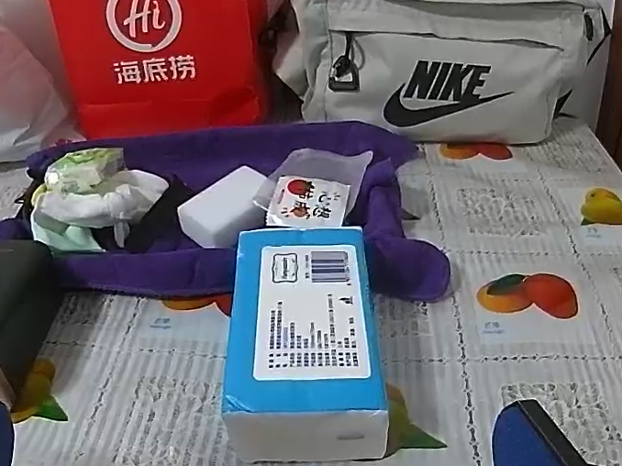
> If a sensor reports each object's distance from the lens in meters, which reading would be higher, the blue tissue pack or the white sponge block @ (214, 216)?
the white sponge block
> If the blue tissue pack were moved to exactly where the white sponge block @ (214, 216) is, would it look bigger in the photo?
no
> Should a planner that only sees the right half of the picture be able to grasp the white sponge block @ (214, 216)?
no
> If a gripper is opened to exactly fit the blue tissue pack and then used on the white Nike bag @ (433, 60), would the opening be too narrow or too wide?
too narrow
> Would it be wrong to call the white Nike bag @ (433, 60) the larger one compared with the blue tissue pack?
no
